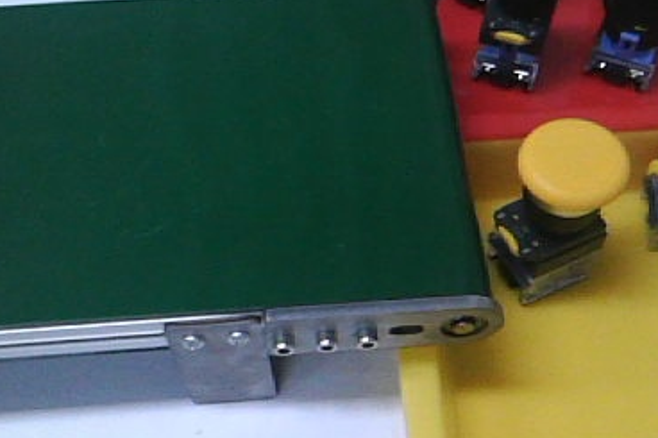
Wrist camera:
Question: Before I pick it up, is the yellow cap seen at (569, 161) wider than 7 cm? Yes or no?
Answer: No

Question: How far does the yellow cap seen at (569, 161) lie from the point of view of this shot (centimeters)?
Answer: Somewhere near 30.6 cm.

